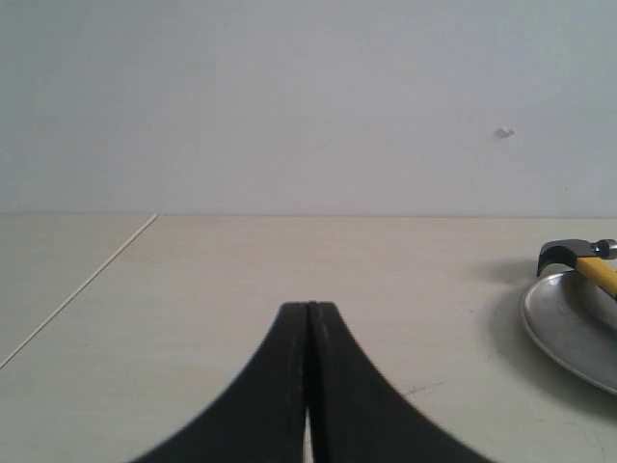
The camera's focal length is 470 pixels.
The distance from the camera to the spot at pixel (33, 181) comes out to 0.756 m.
Measured from the camera, the plate seen at (569, 324) is 0.447 m away.
The spot at pixel (372, 68) lies at roughly 0.608 m from the camera.
The distance from the camera to the spot at pixel (364, 155) is 0.666 m.
